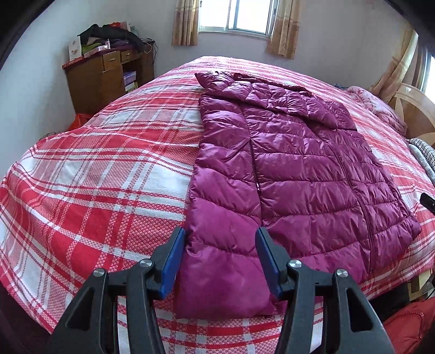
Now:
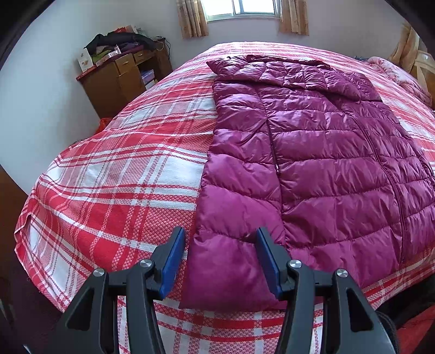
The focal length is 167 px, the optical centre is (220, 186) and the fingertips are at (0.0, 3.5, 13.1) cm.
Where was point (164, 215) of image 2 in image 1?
[151, 224]
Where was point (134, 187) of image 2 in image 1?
[117, 191]
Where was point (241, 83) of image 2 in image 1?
[227, 100]
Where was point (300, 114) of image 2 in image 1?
[281, 137]
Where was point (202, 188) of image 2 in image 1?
[190, 200]
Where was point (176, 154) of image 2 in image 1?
[161, 162]
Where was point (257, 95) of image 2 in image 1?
[242, 114]
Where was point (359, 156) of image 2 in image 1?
[333, 180]
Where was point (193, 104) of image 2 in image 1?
[178, 114]
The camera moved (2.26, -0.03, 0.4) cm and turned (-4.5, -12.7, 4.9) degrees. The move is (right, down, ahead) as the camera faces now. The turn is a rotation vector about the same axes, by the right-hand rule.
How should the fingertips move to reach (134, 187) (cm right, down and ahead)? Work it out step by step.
In image 1: (117, 191)
Lens distortion: too large to triangulate
Depth by eye ≈ 16.2 cm
Right of the camera ≈ -9.1 cm
Down from the camera ≈ 0.1 cm
Offset = (right, down, depth) − fingertips = (-9.1, 0.1, 16.2) − (0.0, 3.5, 13.1) = (-9.1, -3.4, 3.1) cm
Between the fingers? no
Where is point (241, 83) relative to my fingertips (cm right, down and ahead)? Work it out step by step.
In image 1: (227, 100)
Lens distortion: too large to triangulate
Depth by eye ≈ 26.3 cm
Right of the camera ≈ 3.9 cm
Down from the camera ≈ -18.8 cm
Offset = (right, down, depth) − fingertips = (3.9, -18.8, 26.3) − (0.0, 3.5, 13.1) = (3.9, -22.3, 13.2) cm
Between the fingers? no
